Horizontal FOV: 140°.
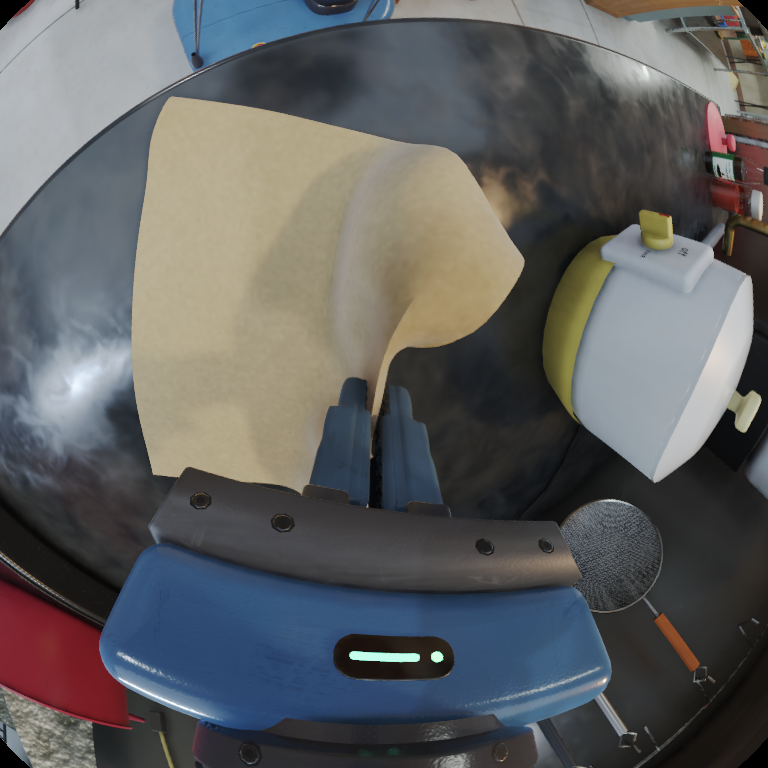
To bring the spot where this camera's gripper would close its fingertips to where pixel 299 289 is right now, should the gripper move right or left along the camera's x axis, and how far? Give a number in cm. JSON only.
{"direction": "left", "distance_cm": 4.2}

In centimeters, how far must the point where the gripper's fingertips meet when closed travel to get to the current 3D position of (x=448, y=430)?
13.6

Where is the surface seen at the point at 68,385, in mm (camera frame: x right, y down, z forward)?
(-217, 1, 139)

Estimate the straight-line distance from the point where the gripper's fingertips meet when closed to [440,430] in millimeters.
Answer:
129

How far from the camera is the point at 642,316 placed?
150mm

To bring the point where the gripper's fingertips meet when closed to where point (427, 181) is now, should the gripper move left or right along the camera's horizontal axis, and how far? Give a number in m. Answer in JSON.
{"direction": "right", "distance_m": 0.024}

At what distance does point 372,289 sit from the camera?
12.2cm

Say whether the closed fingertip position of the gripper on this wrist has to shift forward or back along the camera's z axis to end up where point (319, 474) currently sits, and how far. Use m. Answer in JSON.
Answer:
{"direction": "back", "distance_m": 0.070}

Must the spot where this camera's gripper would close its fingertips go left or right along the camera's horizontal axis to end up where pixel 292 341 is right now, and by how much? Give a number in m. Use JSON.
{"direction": "left", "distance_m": 0.049}

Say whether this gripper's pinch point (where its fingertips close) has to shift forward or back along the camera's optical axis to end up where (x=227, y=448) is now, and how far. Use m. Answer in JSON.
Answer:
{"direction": "forward", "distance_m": 0.050}

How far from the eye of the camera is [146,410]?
168 mm

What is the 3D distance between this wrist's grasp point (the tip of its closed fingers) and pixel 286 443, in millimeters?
95

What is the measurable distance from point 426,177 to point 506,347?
16.8 centimetres

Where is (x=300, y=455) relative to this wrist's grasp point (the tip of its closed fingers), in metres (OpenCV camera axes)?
(-0.054, 0.040, 0.065)

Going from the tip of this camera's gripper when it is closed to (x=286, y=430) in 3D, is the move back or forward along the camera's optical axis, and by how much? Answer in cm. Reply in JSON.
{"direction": "forward", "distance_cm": 5.8}

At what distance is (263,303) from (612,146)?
0.328 meters

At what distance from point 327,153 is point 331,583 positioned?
0.597 feet

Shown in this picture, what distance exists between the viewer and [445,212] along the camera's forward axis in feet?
0.356

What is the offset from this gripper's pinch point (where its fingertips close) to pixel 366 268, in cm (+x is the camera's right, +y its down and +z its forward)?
(-0.1, -5.8, -3.0)

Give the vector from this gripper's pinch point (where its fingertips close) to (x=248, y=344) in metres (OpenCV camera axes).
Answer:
(-0.075, -0.035, 0.022)
